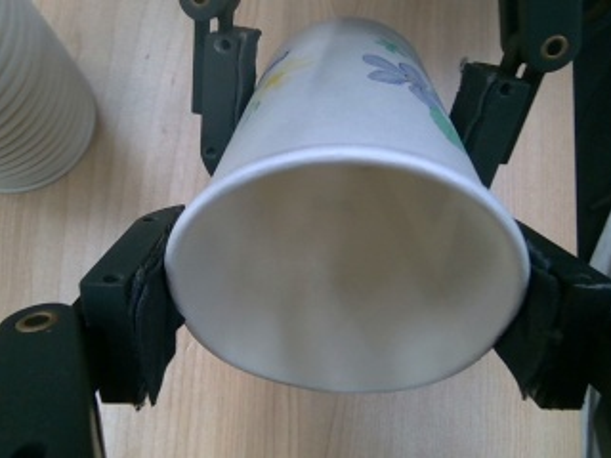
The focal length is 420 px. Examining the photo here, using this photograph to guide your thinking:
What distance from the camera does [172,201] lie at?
18.8 cm

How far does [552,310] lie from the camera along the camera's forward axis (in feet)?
0.23

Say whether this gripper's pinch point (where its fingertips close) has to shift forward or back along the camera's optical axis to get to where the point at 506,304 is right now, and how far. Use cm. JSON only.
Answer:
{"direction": "back", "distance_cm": 3.4}

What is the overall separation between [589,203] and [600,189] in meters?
0.01

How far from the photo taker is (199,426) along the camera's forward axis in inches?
6.86

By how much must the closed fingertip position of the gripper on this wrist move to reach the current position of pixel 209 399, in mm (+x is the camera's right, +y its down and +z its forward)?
(-45, 72, 65)

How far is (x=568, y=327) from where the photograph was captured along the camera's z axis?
0.07 m

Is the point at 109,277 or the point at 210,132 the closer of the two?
the point at 109,277

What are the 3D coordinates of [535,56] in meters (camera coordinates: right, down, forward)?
(0.049, -0.037, 0.092)

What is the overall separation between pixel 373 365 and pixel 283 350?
2.0 cm

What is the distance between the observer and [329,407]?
184 millimetres

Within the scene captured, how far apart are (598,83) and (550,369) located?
246 millimetres

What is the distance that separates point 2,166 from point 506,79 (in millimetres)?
171

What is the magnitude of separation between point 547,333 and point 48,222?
0.19 meters

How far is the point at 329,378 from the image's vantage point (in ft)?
0.30

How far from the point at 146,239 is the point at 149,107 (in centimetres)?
13.8

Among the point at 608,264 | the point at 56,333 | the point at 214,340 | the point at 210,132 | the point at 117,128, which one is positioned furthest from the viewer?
the point at 608,264

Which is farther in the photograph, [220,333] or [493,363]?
[493,363]

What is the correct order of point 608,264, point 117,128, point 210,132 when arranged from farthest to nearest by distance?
point 608,264 → point 117,128 → point 210,132

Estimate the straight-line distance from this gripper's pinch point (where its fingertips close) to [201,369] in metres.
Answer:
0.10

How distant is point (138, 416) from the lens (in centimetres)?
17.1

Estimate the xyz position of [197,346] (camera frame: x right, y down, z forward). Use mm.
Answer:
(-47, 51, 179)

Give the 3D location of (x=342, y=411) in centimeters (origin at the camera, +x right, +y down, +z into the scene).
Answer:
(1.6, 8.1, 18.5)

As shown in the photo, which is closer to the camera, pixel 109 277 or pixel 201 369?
pixel 109 277

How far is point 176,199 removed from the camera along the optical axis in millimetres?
188

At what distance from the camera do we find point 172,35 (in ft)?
0.66

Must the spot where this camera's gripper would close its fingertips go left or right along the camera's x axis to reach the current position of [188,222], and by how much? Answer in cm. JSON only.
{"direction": "left", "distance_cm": 2.3}
